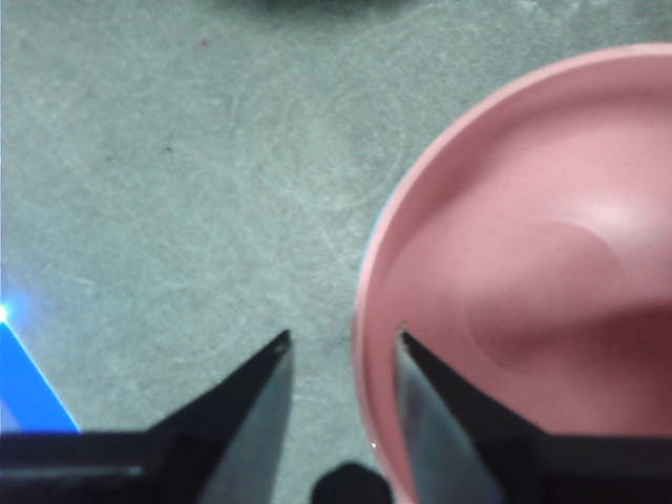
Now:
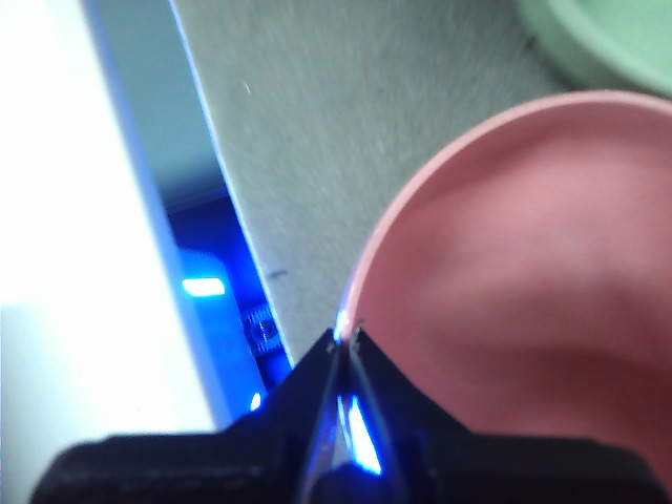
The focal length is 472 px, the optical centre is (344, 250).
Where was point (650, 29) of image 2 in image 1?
out of view
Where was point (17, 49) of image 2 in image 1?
out of view
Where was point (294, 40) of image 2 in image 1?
out of view
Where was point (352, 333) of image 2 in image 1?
on the gripper
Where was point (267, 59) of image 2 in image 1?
out of view
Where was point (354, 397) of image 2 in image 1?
on the gripper
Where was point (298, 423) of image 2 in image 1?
on the gripper
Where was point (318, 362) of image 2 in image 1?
on the gripper
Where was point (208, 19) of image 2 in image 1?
out of view
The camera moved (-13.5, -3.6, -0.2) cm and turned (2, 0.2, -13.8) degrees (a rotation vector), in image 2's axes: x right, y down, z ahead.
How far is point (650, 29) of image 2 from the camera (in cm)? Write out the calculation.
Same point in image 1: out of view, so can't triangulate
Depth ~ 21.3 cm
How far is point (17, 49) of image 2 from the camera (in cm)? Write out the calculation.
Same point in image 1: out of view, so can't triangulate
Depth ~ 24.5 cm
